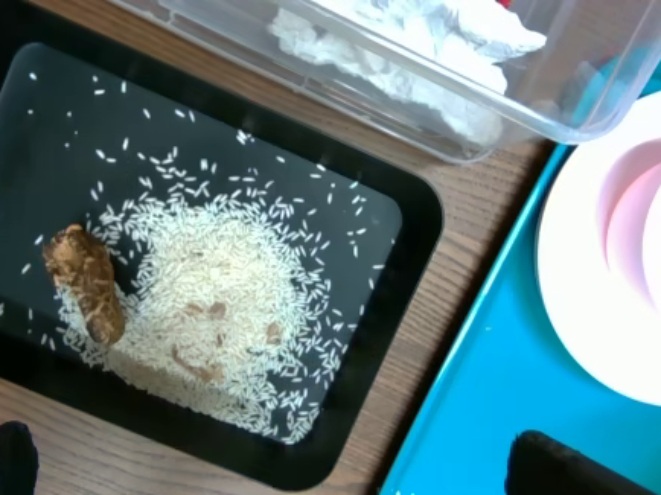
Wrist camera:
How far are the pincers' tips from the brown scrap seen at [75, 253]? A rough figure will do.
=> Measured at the fingertips, my distance to the brown scrap seen at [75, 253] is 8 in.
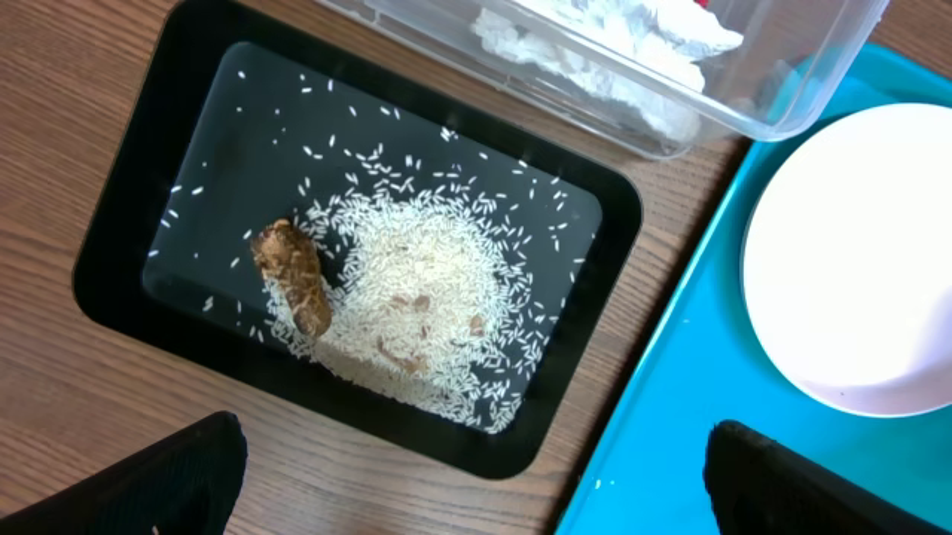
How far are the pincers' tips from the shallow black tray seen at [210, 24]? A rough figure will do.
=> Measured at the fingertips, my distance to the shallow black tray is 11 in.
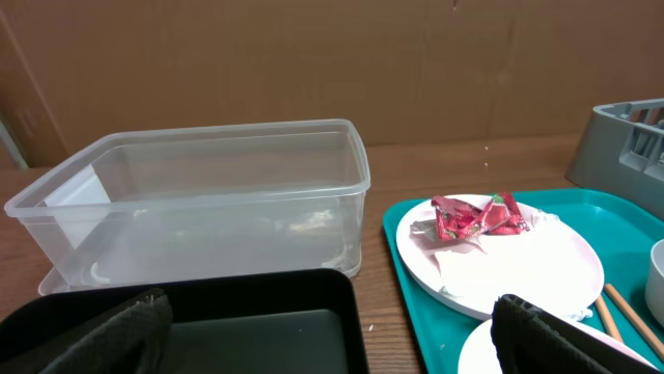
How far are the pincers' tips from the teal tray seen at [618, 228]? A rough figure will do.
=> Measured at the fingertips, my distance to the teal tray is 17 in.
